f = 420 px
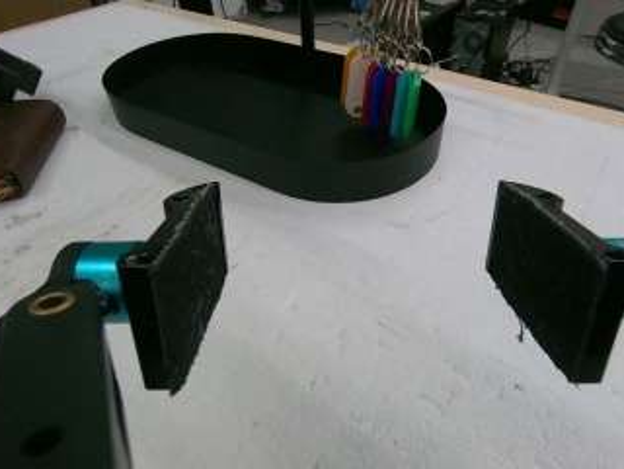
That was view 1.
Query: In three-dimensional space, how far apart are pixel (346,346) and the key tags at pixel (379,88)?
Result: about 18.7 cm
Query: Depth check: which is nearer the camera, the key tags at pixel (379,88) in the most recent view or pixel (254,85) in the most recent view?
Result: the key tags at pixel (379,88) in the most recent view
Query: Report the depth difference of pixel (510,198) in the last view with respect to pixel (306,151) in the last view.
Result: about -21.1 cm
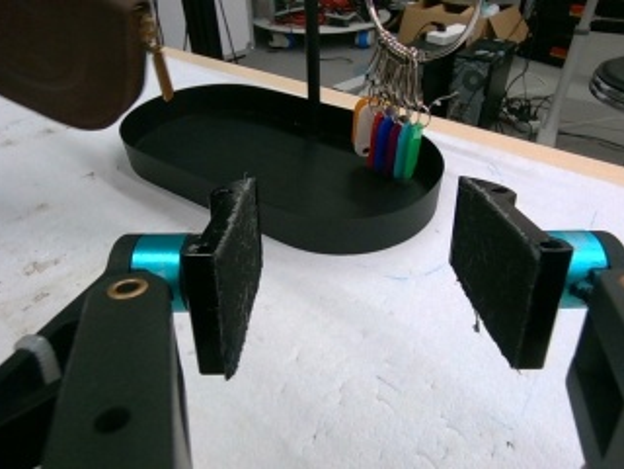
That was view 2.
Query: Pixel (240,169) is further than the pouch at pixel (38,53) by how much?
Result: about 16.1 cm
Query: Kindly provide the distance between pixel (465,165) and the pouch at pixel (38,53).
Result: about 31.2 cm
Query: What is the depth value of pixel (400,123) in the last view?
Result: about 30.4 cm
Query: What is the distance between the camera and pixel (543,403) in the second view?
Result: about 19.7 cm
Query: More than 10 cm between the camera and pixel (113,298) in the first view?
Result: nope
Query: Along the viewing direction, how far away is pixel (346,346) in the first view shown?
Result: about 19.2 cm
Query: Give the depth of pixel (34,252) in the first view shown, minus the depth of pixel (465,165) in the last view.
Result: -12.1 cm
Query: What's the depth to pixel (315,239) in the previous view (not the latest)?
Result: about 24.4 cm
